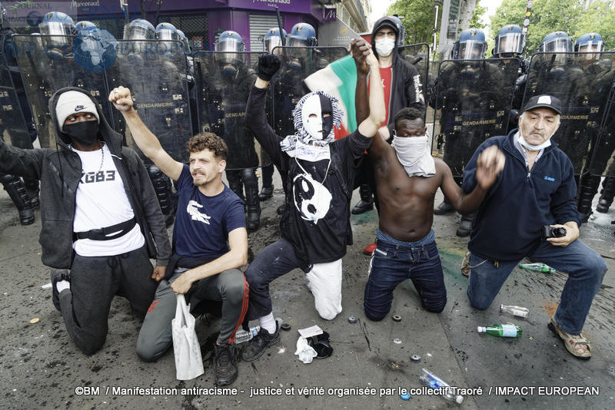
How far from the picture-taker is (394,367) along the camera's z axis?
2395 millimetres

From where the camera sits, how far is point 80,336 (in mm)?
2455

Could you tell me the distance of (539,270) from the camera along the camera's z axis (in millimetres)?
3643

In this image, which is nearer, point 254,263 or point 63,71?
point 254,263

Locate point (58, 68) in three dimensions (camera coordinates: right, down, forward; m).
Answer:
(-2.98, -1.63, 4.12)

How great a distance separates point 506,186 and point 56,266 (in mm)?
3385

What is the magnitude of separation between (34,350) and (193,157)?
1.87 meters

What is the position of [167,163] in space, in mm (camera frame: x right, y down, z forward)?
(-1019, -306, 2520)

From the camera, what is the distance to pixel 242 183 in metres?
5.14

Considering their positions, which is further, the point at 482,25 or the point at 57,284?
the point at 482,25

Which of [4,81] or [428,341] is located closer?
[428,341]

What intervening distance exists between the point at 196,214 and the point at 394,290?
1.99 meters

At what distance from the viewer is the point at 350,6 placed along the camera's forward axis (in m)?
28.4

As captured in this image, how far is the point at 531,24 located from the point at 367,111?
42.4m

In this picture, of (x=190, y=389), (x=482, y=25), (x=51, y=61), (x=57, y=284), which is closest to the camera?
(x=190, y=389)

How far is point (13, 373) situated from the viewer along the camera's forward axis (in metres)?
2.35

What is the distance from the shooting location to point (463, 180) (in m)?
2.87

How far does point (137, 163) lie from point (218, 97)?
6.76 ft

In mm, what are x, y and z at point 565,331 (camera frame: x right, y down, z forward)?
(1922, 942, 2570)

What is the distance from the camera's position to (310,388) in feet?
7.32

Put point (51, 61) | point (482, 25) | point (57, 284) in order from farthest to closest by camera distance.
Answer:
point (482, 25), point (51, 61), point (57, 284)

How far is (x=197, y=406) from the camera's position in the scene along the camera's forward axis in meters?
2.10

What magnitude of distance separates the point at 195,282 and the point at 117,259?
61 centimetres
